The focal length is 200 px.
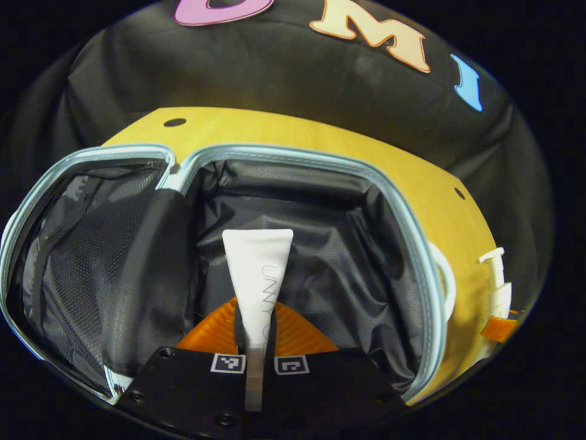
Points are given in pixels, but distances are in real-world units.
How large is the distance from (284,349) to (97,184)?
0.881 feet

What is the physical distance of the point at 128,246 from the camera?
0.09m

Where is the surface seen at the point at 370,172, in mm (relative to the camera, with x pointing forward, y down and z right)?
(212, -62, 93)

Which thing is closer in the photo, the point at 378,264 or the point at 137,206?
the point at 137,206

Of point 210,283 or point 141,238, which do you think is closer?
point 141,238

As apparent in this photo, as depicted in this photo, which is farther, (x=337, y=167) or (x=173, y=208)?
(x=337, y=167)

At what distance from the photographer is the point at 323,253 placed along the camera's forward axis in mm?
194

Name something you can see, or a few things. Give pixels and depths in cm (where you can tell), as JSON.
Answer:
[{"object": "white squeeze tube", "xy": [257, 269]}, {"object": "wooden worktop", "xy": [267, 126], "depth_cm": 39.8}, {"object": "black mesh divider", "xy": [79, 245]}, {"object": "pump bottle", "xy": [497, 287]}, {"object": "open suitcase", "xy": [408, 214], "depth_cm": 17.8}]

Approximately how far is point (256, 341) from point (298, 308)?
0.07 m

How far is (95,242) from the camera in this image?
109 mm

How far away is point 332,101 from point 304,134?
16.2 centimetres

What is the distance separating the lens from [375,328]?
0.16 metres

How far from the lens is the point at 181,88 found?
1.169 ft

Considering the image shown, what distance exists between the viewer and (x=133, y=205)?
14.3 cm

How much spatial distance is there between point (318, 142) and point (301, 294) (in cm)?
35.1

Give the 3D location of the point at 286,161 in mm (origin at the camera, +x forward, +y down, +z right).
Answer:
(196, -70, -5)

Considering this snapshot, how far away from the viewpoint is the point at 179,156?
27.0 cm

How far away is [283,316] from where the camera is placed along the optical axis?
10.8cm
